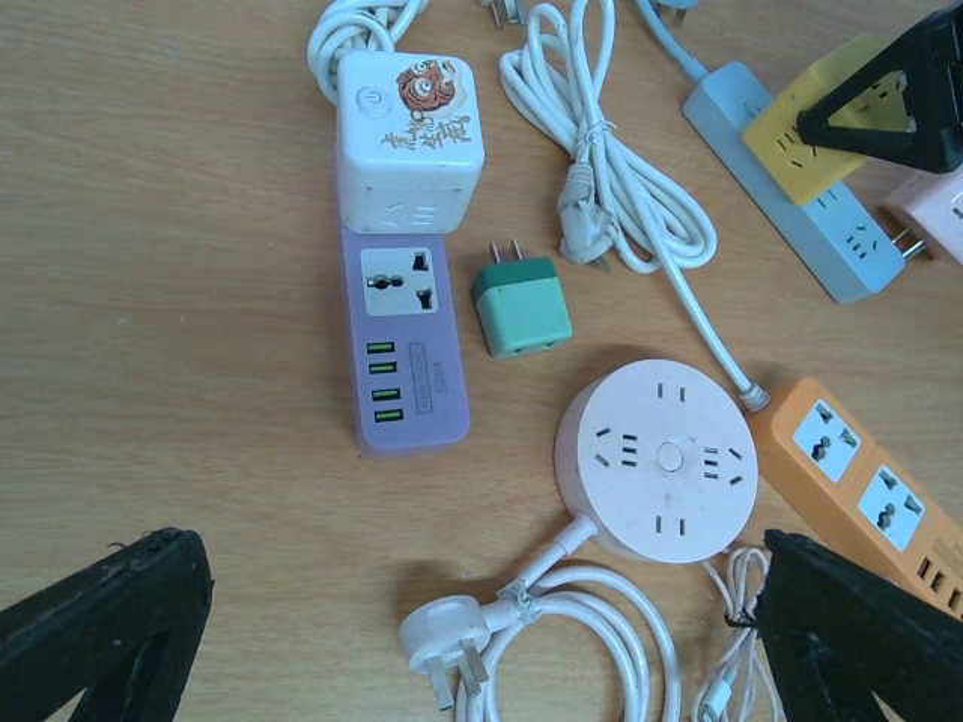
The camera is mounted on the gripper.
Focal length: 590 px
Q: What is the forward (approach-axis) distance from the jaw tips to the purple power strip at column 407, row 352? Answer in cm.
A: 17.1 cm
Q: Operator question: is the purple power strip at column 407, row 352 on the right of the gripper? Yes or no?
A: No
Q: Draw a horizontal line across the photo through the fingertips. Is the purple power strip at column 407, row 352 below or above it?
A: Above
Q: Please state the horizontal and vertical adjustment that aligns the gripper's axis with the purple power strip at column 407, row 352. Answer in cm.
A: Left 3.5 cm, down 4.4 cm
